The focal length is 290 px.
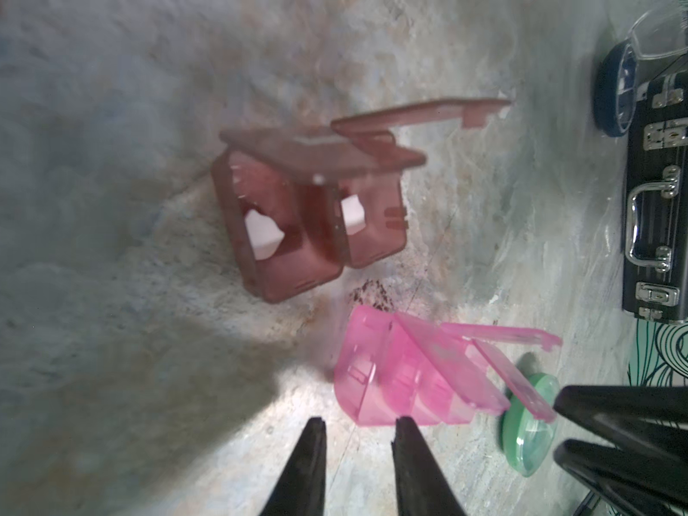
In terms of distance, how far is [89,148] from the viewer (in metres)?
0.073

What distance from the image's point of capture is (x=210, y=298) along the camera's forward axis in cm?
9.2

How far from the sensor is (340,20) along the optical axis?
0.104 metres

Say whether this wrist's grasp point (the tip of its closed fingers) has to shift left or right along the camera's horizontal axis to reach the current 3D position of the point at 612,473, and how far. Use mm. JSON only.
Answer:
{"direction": "right", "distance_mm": 84}

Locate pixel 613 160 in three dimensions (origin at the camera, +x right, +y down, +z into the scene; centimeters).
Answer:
(29.7, -10.1, 30.2)

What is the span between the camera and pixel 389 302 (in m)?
0.135

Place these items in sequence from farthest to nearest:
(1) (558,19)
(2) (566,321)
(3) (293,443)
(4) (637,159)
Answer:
(4) (637,159), (2) (566,321), (1) (558,19), (3) (293,443)

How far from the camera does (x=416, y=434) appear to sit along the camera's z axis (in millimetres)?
80

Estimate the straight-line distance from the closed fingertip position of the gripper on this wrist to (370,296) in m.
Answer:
0.049

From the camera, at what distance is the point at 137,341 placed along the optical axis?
0.273 feet

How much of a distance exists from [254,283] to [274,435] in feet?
0.191

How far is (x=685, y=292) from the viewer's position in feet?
1.106

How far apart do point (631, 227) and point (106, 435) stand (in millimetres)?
507

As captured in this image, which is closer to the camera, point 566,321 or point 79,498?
point 79,498

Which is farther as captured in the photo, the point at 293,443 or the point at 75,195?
the point at 293,443

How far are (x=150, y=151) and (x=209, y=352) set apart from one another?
0.057 m

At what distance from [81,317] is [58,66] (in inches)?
2.15

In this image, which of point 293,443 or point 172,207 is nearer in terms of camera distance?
point 172,207

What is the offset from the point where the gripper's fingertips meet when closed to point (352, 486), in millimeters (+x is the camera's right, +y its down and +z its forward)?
(-1, 50, 41)

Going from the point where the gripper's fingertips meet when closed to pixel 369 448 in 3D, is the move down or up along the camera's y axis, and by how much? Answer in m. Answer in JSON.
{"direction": "down", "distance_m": 0.035}

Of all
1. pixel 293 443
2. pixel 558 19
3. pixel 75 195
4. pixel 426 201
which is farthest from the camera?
pixel 558 19

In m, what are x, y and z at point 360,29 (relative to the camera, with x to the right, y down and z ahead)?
(0.007, -0.080, 0.109)

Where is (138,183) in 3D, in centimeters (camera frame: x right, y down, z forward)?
(-5.4, -1.8, 7.9)

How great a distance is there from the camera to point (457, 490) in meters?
0.190

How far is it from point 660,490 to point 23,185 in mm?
186

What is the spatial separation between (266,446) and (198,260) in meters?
0.070

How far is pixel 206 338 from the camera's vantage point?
3.65 inches
